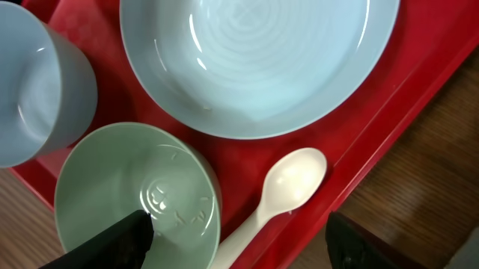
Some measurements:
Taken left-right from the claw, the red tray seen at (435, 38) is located 13cm to the right.
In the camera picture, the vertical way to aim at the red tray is up.
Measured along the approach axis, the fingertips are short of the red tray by 10cm.
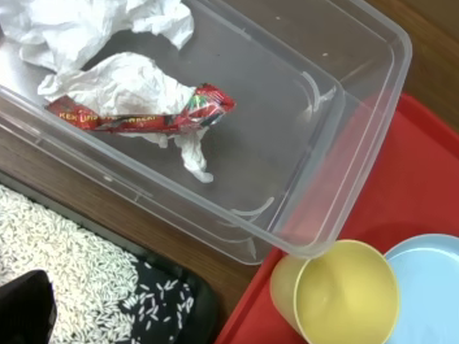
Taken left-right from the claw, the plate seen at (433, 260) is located 16cm to the right.
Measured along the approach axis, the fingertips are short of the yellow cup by 17cm.
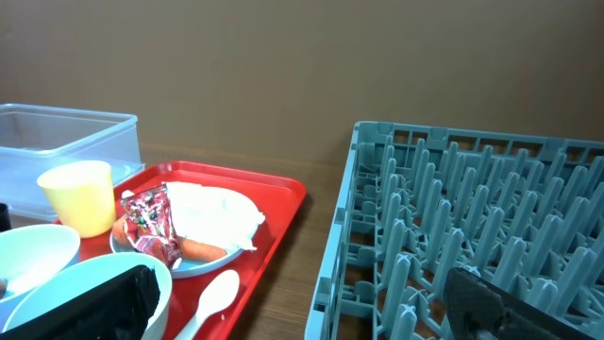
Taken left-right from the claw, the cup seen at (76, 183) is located 27cm to the left.
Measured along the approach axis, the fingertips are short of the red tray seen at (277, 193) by 39cm.
